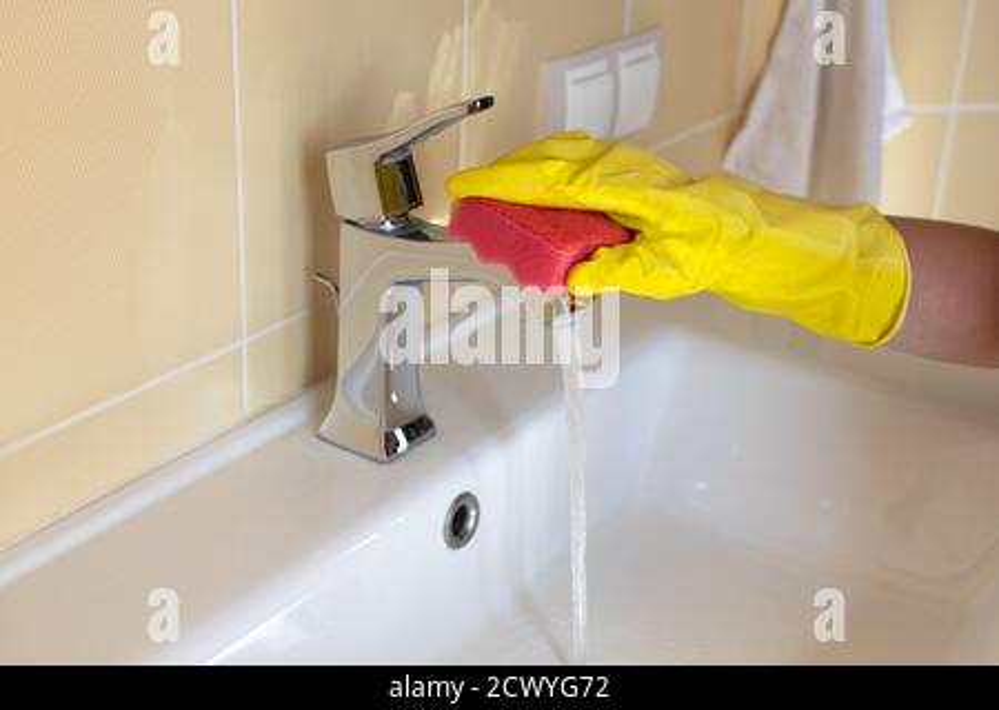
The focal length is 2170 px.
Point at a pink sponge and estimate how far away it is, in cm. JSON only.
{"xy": [533, 238], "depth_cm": 104.2}
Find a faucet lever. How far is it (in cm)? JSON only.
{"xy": [387, 169], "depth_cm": 108.2}
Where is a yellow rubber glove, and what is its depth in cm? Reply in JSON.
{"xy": [711, 238], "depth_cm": 105.7}
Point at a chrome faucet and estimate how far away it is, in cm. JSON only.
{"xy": [378, 269], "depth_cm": 110.7}
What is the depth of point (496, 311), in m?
1.310
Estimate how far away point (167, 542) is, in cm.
106.1
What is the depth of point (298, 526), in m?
1.079
